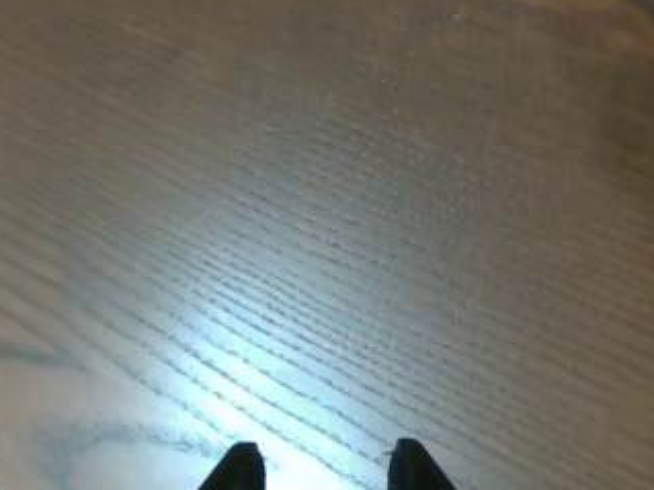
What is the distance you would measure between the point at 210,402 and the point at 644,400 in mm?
150

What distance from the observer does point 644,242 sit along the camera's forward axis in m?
0.20

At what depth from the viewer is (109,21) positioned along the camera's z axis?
23.8 centimetres

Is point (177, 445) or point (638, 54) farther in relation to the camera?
point (177, 445)

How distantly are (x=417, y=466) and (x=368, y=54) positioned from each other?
16.2 centimetres

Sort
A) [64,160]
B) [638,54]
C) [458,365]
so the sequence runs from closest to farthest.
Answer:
[638,54] → [458,365] → [64,160]

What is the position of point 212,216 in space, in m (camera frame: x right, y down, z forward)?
(-0.041, -0.010, 0.238)

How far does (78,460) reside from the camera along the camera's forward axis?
0.27 meters

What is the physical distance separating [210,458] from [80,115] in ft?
0.45

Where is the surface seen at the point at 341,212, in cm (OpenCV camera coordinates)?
(0.5, -1.1, 22.7)

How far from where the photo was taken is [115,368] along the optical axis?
0.836ft

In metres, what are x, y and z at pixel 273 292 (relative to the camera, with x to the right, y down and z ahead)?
(-0.019, 0.017, 0.236)

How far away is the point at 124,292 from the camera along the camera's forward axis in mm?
250

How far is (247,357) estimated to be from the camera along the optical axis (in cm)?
24.2

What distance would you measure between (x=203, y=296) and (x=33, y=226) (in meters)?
0.07

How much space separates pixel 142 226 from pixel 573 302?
0.499ft

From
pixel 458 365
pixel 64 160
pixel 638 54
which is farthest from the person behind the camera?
pixel 64 160

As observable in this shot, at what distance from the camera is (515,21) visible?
0.21 metres

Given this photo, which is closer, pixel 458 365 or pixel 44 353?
pixel 458 365

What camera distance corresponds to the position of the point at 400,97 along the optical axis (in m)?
0.22

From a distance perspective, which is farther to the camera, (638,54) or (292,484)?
(292,484)

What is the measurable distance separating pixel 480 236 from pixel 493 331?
0.03 metres

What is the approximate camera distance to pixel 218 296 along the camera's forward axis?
0.791 ft
